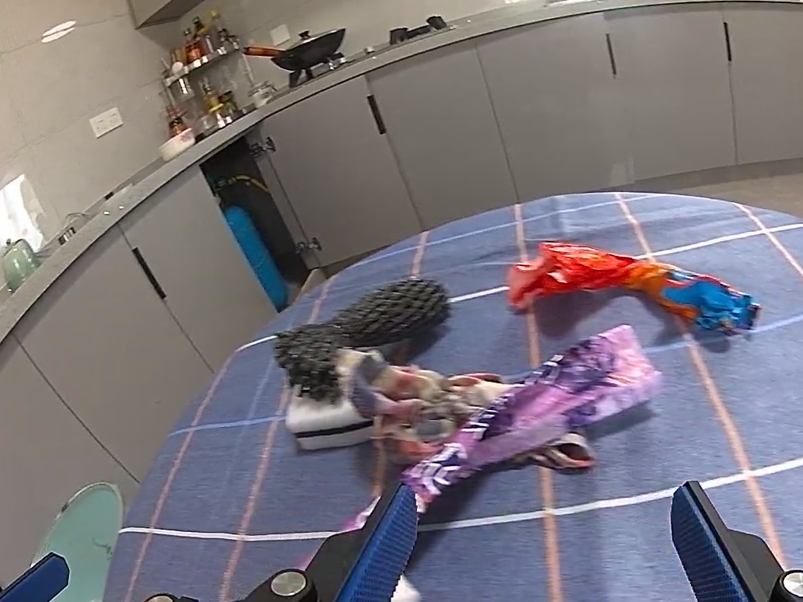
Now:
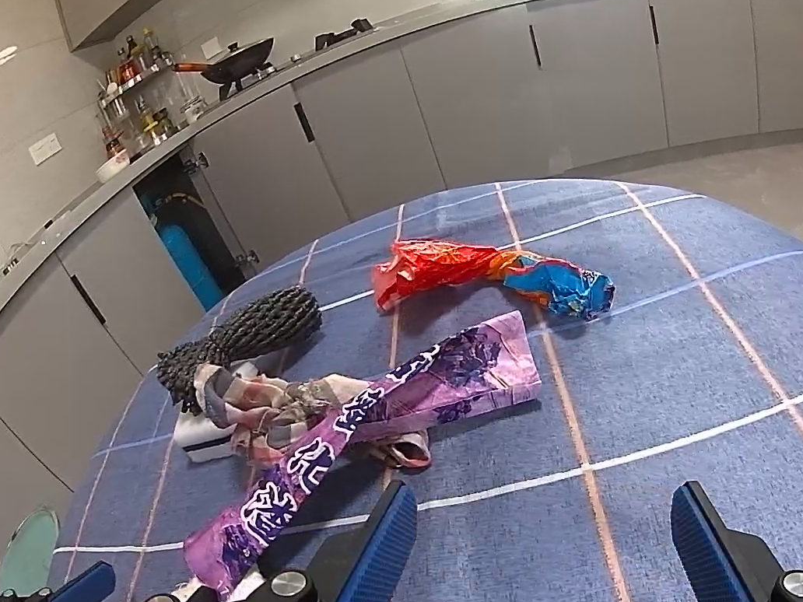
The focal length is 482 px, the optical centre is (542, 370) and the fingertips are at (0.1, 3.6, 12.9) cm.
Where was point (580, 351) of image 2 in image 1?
[727, 365]
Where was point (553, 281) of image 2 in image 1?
[705, 296]
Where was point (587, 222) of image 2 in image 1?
[717, 241]
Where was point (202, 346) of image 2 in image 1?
[328, 329]
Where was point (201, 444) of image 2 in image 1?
[317, 431]
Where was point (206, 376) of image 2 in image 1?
[352, 363]
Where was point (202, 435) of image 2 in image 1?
[323, 423]
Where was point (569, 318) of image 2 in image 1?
[713, 332]
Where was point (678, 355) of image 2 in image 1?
out of view
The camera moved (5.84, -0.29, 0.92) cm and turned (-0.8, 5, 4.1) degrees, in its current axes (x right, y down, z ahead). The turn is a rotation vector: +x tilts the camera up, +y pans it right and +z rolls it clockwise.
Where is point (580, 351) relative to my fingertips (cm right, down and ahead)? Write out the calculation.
Match in image 1: (727, 365)
Lens distortion: too large to triangulate
Estimated depth ~ 24.5 cm
Right of the camera = (x - centre x) * depth / focal length = (580 - 542) * 24.5 / 482 = 1.9 cm
Down from the camera = (y - centre y) * depth / focal length = (351 - 370) * 24.5 / 482 = -1.0 cm
Offset = (right, down, depth) - fingertips = (1.9, -1.0, 24.5) - (0.1, 3.6, 12.9) = (1.8, -4.6, 11.6) cm
Between the fingers? no
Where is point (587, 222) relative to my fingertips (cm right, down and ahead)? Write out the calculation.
Match in image 1: (717, 241)
Lens distortion: too large to triangulate
Estimated depth ~ 32.1 cm
Right of the camera ~ 3.1 cm
Down from the camera ~ -10.2 cm
Offset = (right, down, depth) - fingertips = (3.1, -10.2, 32.1) - (0.1, 3.6, 12.9) = (3.0, -13.8, 19.2) cm
Between the fingers? no
